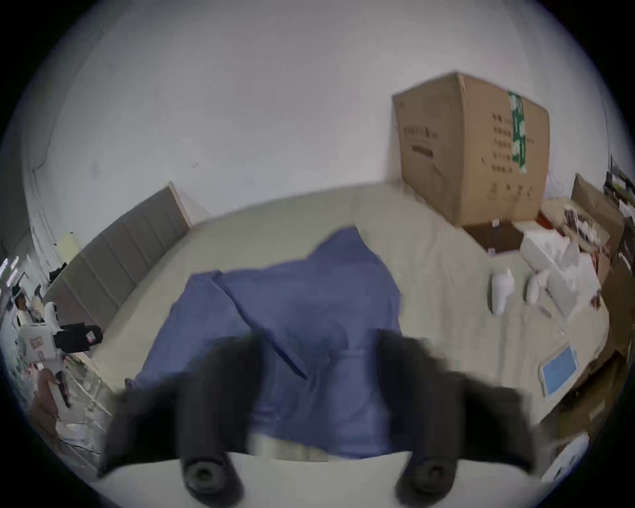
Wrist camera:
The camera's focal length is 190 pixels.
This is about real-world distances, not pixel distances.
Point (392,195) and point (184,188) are 134.0 cm apart.
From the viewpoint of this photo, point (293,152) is 96.1 cm away.
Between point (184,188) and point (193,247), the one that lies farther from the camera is point (184,188).
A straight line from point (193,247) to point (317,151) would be 87.5 cm long.
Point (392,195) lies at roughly 82.9 cm from the camera.
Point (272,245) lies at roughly 68.9 cm from the camera.
